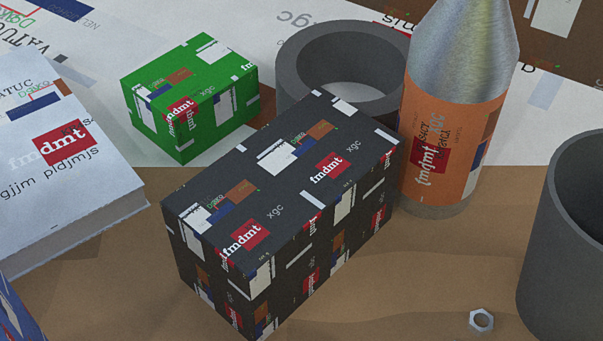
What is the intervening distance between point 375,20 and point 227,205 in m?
0.29

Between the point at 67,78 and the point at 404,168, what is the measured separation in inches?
11.11

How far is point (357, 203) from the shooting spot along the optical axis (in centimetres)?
33.7

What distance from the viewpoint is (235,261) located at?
0.29 m

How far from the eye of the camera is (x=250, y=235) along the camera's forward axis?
0.973 feet

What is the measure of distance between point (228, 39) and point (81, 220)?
218 millimetres

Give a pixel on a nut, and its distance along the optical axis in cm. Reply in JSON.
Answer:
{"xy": [483, 317], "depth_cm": 34.7}

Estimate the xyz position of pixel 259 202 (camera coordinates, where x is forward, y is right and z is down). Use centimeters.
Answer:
(31.0, -2.1, 1.6)

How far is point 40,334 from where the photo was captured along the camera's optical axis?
31.9 centimetres

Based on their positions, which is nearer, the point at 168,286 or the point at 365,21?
the point at 168,286

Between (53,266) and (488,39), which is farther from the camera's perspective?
(53,266)

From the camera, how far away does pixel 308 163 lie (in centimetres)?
32.7

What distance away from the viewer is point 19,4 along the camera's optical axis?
0.56 metres

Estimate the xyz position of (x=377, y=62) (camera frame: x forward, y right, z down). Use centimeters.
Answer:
(46.0, 5.6, -8.1)

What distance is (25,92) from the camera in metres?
0.44

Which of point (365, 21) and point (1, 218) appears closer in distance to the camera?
point (1, 218)

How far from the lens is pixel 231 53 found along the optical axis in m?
0.44

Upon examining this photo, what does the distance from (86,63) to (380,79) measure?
23.8 centimetres
